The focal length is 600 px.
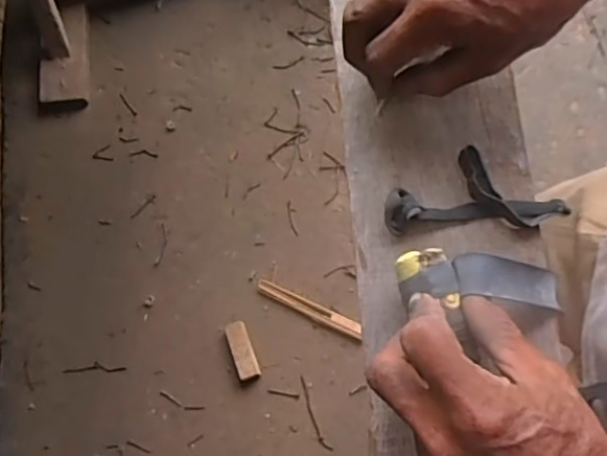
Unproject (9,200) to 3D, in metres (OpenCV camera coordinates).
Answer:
(-0.629, -0.059, 1.277)

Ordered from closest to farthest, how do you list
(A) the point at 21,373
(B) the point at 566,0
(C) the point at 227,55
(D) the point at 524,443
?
(D) the point at 524,443 < (B) the point at 566,0 < (A) the point at 21,373 < (C) the point at 227,55

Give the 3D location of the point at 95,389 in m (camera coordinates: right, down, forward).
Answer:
(-0.402, 0.312, 1.157)

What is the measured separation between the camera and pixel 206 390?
45.11 inches

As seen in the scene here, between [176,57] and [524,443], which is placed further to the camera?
[176,57]

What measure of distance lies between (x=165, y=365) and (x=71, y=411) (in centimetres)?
19.8

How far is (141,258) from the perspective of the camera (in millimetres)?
1228

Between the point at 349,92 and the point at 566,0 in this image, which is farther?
the point at 349,92

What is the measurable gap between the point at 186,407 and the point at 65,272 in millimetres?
377

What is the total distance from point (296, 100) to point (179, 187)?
1.024 feet

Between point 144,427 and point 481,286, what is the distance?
3.144ft

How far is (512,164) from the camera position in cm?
38.6

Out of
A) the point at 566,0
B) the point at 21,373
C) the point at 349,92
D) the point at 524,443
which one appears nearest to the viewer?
the point at 524,443

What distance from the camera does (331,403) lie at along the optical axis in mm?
1140

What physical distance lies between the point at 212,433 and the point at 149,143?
612 millimetres

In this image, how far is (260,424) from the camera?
44.37 inches

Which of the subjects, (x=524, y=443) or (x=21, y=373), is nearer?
(x=524, y=443)

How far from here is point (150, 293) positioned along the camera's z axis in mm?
1203

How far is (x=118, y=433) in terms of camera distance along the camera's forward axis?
1131 millimetres

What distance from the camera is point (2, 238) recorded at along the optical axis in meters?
1.254

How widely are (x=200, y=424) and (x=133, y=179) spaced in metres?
0.522

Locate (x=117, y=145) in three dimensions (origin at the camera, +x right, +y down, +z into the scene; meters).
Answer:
(-0.403, -0.177, 1.296)

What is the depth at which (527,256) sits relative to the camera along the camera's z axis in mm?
369
